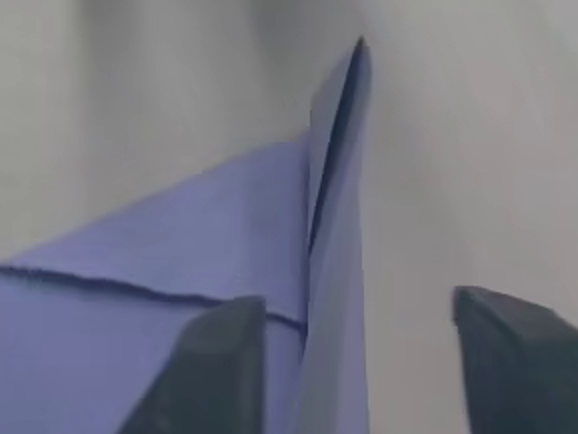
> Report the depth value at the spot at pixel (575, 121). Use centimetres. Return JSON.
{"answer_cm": 22.6}
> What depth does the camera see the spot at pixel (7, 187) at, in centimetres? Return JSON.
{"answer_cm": 15.0}
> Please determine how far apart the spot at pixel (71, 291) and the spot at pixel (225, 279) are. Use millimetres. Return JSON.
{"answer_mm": 27}
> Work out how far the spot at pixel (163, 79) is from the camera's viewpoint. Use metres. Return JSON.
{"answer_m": 0.182}
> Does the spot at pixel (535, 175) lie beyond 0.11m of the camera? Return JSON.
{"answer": true}
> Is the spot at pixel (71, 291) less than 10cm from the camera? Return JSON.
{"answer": false}
